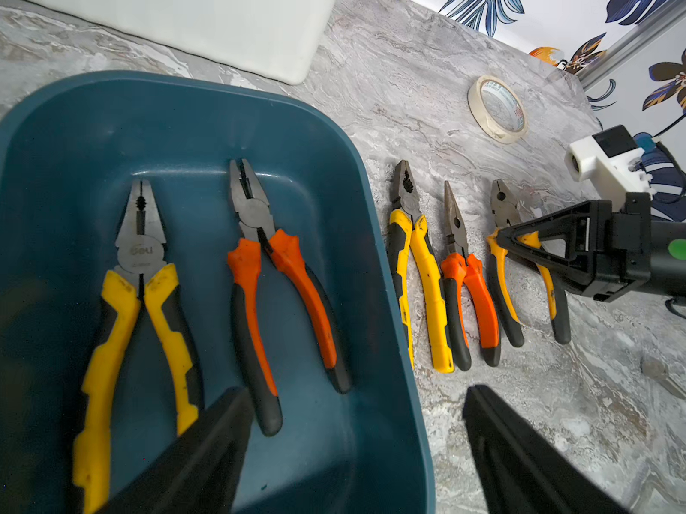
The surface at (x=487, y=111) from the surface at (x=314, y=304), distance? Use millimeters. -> 328
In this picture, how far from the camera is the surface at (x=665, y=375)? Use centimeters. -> 34.5
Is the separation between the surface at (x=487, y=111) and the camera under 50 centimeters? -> yes
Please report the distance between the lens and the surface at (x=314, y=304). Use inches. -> 7.5
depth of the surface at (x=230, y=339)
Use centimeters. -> 18.1
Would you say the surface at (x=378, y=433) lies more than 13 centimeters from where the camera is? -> yes
